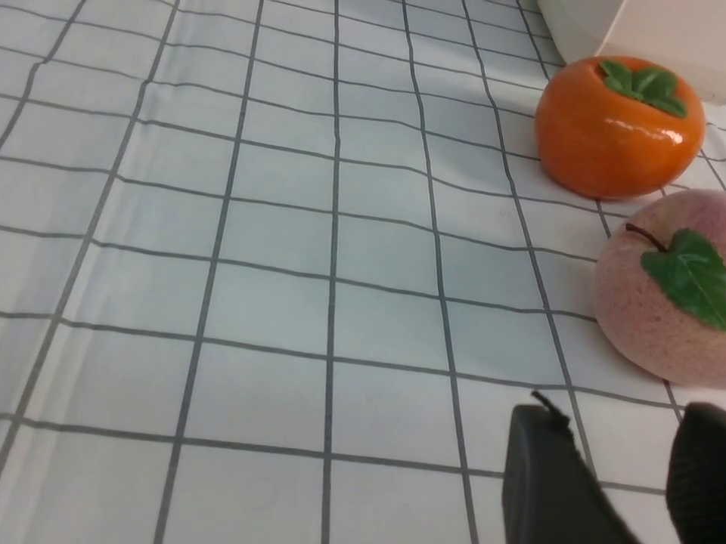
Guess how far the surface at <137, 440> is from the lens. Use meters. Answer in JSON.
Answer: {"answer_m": 0.202}
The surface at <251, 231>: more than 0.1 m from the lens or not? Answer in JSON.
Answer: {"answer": true}
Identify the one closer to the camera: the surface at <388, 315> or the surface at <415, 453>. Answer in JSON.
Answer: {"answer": "surface at <415, 453>"}
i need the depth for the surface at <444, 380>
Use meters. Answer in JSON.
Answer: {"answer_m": 0.246}
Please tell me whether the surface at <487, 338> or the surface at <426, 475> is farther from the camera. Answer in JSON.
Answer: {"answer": "surface at <487, 338>"}
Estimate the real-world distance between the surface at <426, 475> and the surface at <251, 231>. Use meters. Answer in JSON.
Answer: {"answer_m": 0.118}
